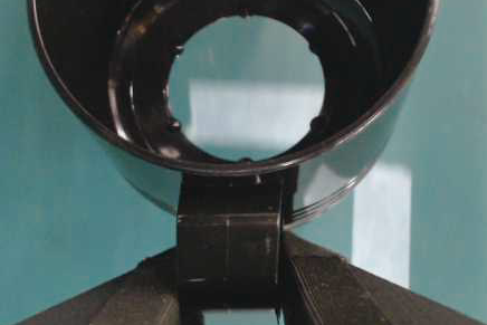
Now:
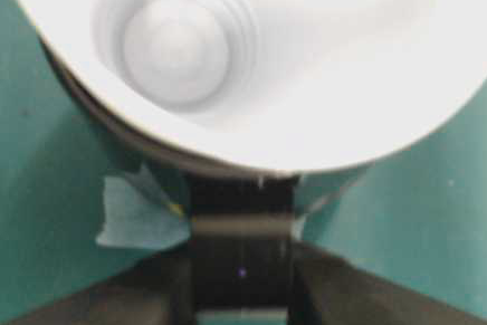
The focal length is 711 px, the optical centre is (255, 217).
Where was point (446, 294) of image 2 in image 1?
[458, 182]
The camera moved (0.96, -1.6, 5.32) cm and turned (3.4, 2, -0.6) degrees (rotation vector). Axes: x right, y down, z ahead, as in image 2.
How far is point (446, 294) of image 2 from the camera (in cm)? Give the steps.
In image 1: (458, 182)
Lens distortion: small
Corrected for the turn = (458, 182) rotated by (-3.4, -2, 0.6) degrees = (431, 226)
Disparity in y = 226 - 294 = -68 px
Pixels from centre = 226 - 217 = 9 px
Depth = (focal length × move down - pixels from centre × move ahead) / disparity = (711 × (-1.6) - 9 × 5.32) / (-68) = (-1137.6 - 47.88) / (-68) = -1185.48 / (-68) = 17.4 cm
